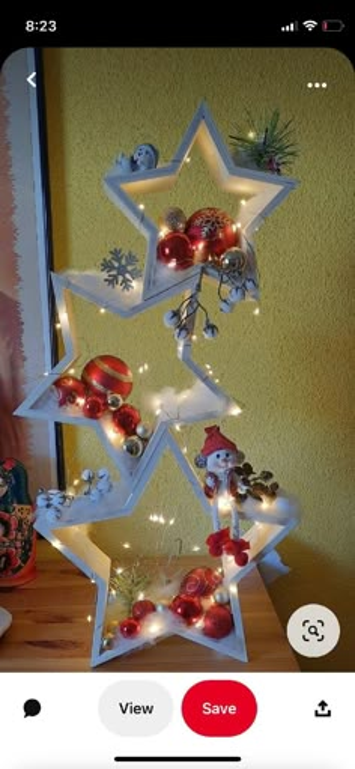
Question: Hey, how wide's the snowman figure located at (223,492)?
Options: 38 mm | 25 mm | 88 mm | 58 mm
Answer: 58 mm

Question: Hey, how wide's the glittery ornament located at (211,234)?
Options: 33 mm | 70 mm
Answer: 70 mm

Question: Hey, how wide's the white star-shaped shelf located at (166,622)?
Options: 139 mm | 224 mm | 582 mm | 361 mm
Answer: 361 mm

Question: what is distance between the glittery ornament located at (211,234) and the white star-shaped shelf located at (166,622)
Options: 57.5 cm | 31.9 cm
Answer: 57.5 cm

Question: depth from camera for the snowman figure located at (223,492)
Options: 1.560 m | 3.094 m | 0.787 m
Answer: 1.560 m

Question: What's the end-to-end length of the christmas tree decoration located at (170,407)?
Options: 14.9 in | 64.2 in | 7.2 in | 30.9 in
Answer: 30.9 in

